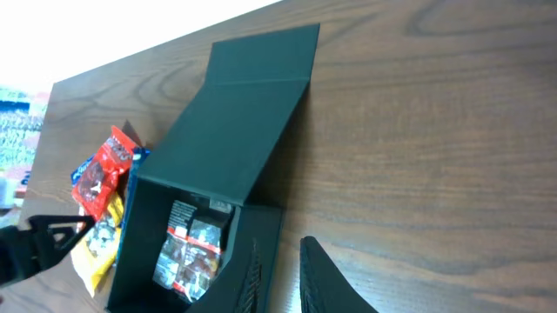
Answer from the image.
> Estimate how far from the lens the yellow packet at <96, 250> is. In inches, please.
approx. 19.6 in
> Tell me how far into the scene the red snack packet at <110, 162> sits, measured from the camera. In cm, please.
approx. 52.4 cm
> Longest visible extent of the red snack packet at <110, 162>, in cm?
approx. 15.6 cm
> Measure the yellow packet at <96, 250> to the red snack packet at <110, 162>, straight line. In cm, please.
approx. 16.0 cm
